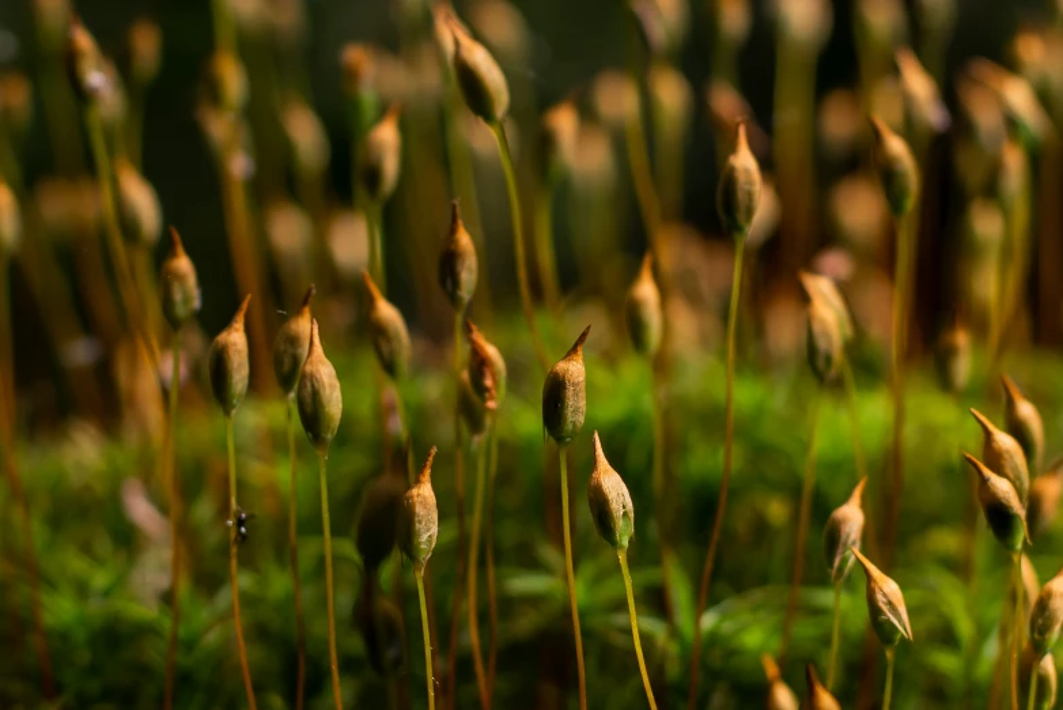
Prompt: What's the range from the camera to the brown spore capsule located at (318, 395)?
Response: Somewhere near 0.072 m.

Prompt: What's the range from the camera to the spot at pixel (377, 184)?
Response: Somewhere near 0.084 m.

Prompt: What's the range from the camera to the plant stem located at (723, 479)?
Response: Somewhere near 0.082 m.

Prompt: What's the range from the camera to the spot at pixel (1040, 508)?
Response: Somewhere near 0.081 m.

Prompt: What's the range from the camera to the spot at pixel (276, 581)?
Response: Somewhere near 0.104 m.

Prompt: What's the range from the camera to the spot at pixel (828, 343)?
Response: Somewhere near 0.082 m.

